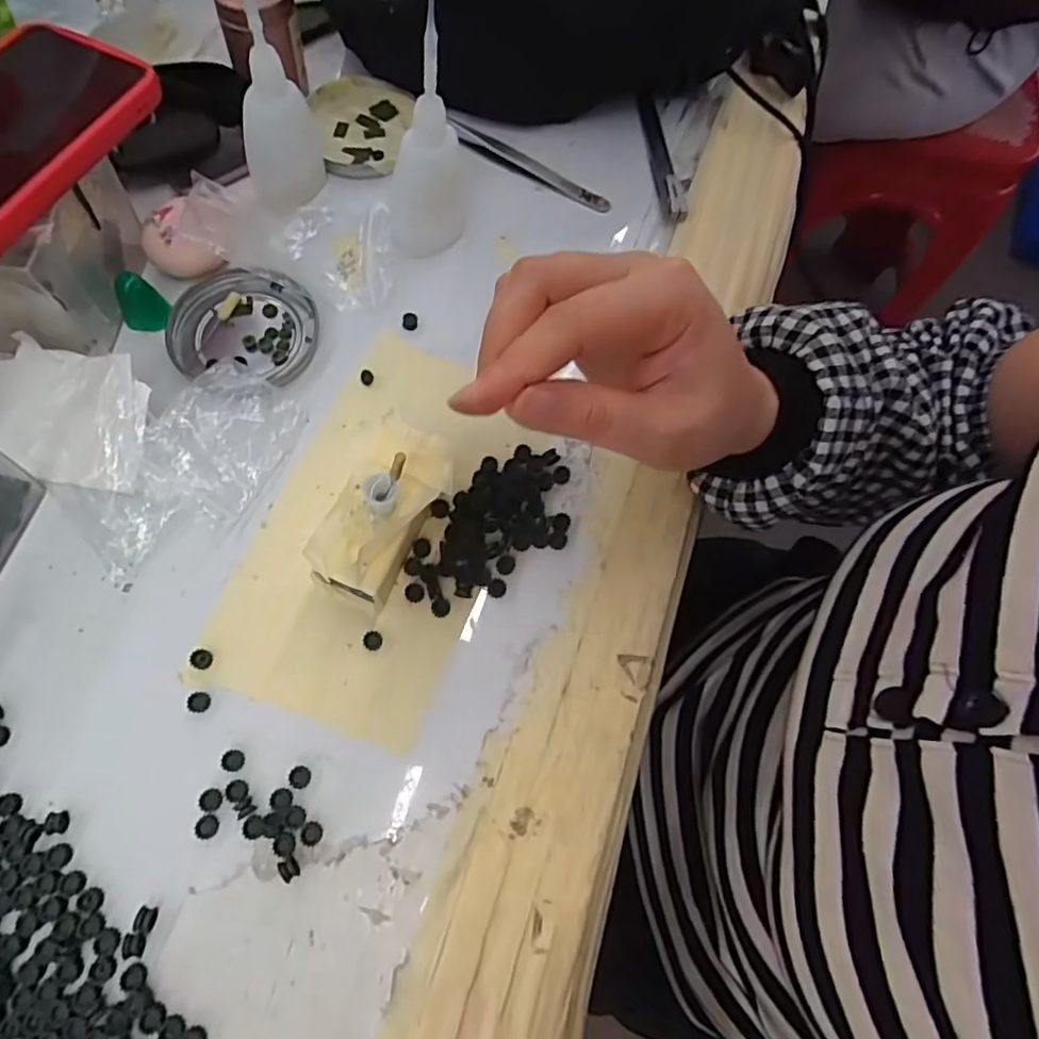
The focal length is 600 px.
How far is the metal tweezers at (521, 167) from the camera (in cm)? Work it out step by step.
Edge pixels: (450, 124), (610, 209)
Real span across the line of sight ≈ 11.5 cm
Span in the image = sqrt((610 - 450)^2 + (209 - 124)^2) = 181 px
Distance from the camera = focal length * real span / span in the image = 600 * 11.5 / 181 = 38.1 cm
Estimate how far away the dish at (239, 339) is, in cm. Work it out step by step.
Edge pixels: (163, 330), (318, 330)
Real span across the line of sight ≈ 8.5 cm
Span in the image = 318 - 163 = 155 px
Distance from the camera = focal length * real span / span in the image = 600 * 8.5 / 155 = 32.9 cm
